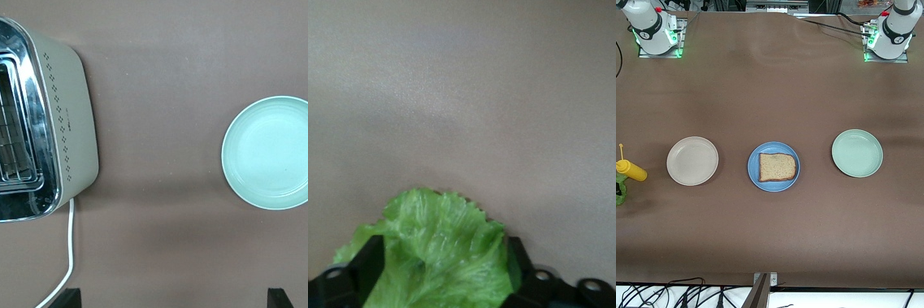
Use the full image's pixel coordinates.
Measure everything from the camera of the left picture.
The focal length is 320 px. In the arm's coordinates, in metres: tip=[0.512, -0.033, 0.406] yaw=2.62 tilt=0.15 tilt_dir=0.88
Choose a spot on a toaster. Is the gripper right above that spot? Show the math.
Toaster: pixel (67, 123)
Going straight down, the gripper lands at: (195, 155)
Gap right in the picture ≈ -0.172 m
Gap up in the picture ≈ 0.070 m
Picture right, in the arm's axes = (cos(yaw), sin(yaw)) = (cos(2.62), sin(2.62)) = (-0.867, 0.498)
Picture up, in the arm's axes = (-sin(yaw), cos(yaw)) = (-0.498, -0.867)
Move = gap right * picture right + gap up * picture up = -0.172 * (-0.867, 0.498) + 0.070 * (-0.498, -0.867) = (0.114, -0.146) m
Goal = tip + move = (0.512, -0.033) + (0.114, -0.146) = (0.626, -0.179) m
Length of the move = sqrt(0.114^2 + (-0.146)^2) = 0.185 m
Lined up (within 0.02 m)? 0.185 >= 0.02, so no
